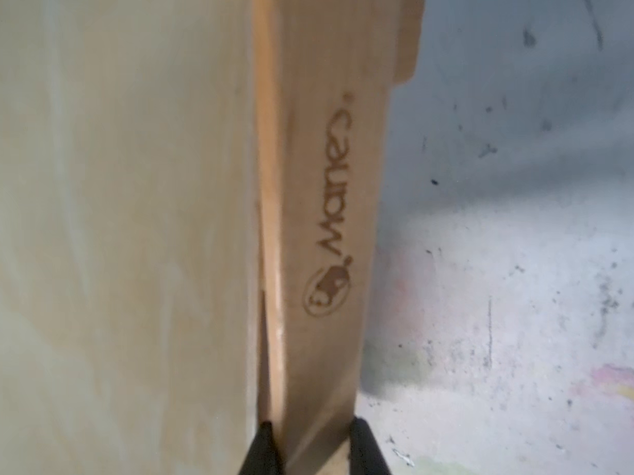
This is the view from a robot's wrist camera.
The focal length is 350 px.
**Question:** Going by depth from the camera, is the spot at pixel 555,220 the nearer one relative to the spot at pixel 299,472?
**Answer:** no

**Question:** What's the depth of the spot at pixel 339,402 in this frame?
**Answer:** 8.3 cm

**Question:** What distance separates the spot at pixel 570,370 from the camera?
**Answer:** 12.7 cm

**Question:** The spot at pixel 299,472 from the spot at pixel 499,177, distance?
**Answer:** 10.6 cm

**Question:** please estimate depth for the spot at pixel 517,92
**Answer:** 11.4 cm

**Question:** Estimate depth: the spot at pixel 587,269.
**Answer:** 11.6 cm

**Question:** How far away from the viewer does the spot at pixel 499,177 sit?
**Answer:** 12.3 cm

